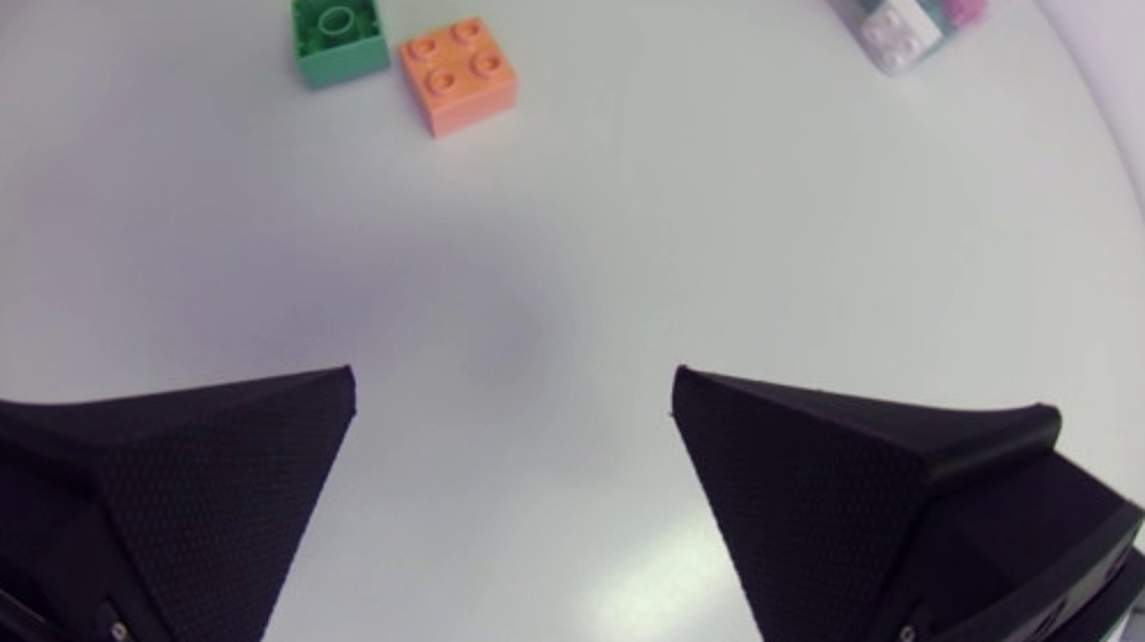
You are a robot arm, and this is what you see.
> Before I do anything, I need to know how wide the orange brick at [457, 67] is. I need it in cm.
3.3 cm
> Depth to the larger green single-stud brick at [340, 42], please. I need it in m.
0.171 m
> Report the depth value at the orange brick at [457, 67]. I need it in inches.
6.6 in
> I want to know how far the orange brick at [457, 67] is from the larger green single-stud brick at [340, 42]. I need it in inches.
1.8 in
